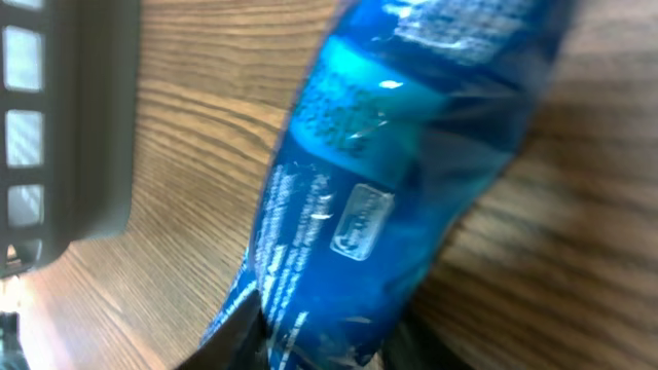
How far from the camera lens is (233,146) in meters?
0.149

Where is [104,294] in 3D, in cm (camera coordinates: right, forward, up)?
(-17.6, 26.3, -8.8)

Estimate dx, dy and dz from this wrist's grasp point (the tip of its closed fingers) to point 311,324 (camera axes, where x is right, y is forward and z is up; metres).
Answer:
(-0.003, -0.024, 0.005)

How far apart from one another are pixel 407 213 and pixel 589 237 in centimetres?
4.3

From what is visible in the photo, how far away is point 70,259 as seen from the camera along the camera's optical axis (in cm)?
31.7

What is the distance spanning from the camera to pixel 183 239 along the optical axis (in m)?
0.180

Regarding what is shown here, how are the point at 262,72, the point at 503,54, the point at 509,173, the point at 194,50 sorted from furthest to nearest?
the point at 194,50 > the point at 262,72 > the point at 509,173 > the point at 503,54

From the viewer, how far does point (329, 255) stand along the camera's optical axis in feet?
0.221

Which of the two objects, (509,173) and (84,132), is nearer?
(509,173)

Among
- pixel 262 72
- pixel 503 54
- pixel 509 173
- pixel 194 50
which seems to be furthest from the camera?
pixel 194 50

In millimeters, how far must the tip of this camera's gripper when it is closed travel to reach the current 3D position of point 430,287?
31

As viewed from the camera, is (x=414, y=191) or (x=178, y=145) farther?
(x=178, y=145)

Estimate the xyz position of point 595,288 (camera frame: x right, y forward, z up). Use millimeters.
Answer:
(59, 72, -23)

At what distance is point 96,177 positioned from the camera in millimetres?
195

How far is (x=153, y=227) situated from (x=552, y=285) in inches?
7.92

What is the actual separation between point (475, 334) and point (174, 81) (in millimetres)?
178

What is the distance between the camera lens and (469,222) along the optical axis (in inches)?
3.47

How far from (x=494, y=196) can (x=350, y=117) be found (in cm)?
4.7

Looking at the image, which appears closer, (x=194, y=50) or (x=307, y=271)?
(x=307, y=271)

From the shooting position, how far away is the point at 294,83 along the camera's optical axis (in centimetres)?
12.4

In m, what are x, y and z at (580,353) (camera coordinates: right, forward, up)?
(0.058, 0.075, -0.038)

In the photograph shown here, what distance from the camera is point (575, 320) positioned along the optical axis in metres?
0.075

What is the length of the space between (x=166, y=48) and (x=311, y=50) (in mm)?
108

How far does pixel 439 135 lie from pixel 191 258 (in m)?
0.154

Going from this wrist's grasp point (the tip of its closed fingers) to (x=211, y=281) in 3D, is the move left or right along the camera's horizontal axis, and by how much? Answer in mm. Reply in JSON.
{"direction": "left", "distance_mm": 57}

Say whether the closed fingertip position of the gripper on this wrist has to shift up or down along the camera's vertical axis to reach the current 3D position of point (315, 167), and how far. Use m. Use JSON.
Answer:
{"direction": "up", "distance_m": 0.038}

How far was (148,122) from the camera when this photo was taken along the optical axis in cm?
19.9
